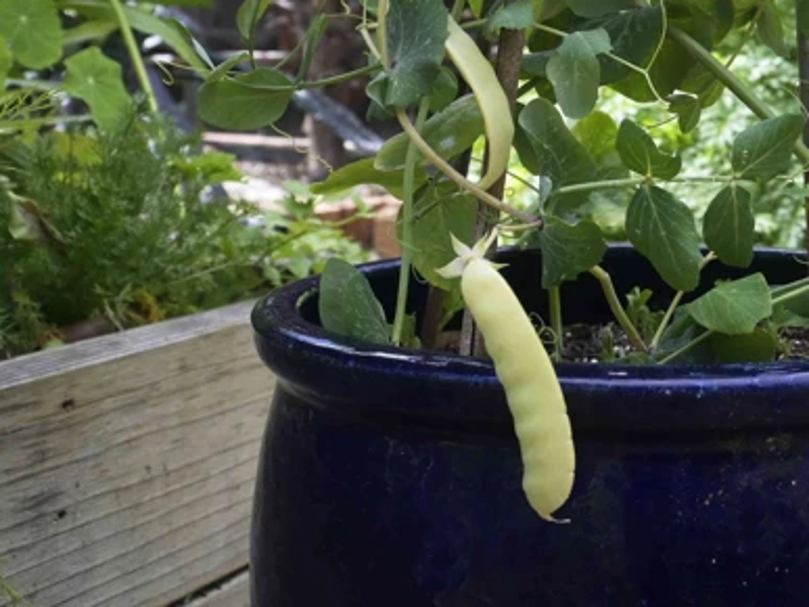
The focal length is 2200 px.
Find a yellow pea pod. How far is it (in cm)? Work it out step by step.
Position in the image: (521, 379)
Edges: (475, 248), (563, 503)
Apparent size = sqrt((563 - 475)^2 + (503 - 248)^2) = 270 px
Actual size ≈ 11.4 cm
Distance from the camera = focal length * actual size / apparent size = 2200 * 11.4 / 270 = 92.9 cm
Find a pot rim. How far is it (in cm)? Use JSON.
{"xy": [646, 384], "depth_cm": 94.0}
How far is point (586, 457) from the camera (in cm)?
95.4
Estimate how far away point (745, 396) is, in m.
0.94
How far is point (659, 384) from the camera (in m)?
0.94
